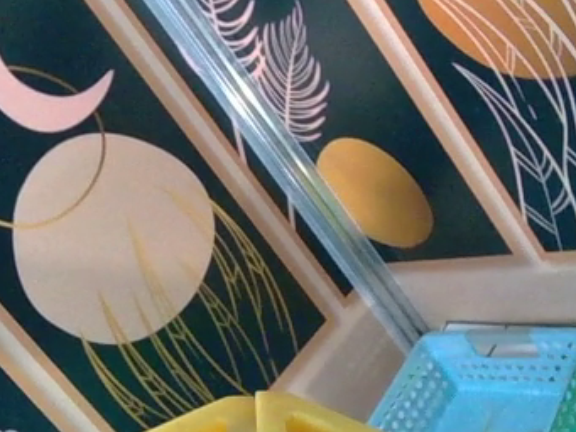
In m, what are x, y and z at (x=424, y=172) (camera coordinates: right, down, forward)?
(0.159, -0.051, 0.795)

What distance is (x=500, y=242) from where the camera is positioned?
79.3cm

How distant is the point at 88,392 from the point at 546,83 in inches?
22.84

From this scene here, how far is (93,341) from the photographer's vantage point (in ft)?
2.510

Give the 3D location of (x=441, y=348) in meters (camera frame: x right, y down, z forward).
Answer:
(0.179, 0.155, 0.807)

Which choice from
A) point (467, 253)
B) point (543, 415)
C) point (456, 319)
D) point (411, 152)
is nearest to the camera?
point (543, 415)

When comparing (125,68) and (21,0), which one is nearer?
(21,0)

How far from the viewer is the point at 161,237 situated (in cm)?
82.5

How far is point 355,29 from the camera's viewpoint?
0.712 metres

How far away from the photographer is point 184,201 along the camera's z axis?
33.38 inches

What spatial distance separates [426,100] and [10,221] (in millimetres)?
474

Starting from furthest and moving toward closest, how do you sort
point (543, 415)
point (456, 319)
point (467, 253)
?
point (456, 319) > point (467, 253) > point (543, 415)

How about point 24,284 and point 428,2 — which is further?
point 24,284

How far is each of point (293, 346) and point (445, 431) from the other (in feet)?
0.743

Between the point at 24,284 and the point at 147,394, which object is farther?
the point at 147,394

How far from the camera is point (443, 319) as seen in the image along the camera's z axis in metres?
0.973

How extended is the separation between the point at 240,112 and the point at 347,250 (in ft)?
0.814

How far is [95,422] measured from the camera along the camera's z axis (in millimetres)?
757

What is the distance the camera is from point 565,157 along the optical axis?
25.97 inches

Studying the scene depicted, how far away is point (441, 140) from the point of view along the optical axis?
74.4 cm

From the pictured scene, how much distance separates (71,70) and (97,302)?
0.280 m

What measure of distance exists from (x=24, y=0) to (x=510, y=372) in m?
0.698

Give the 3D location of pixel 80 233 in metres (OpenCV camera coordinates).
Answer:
(-0.244, 0.021, 0.767)
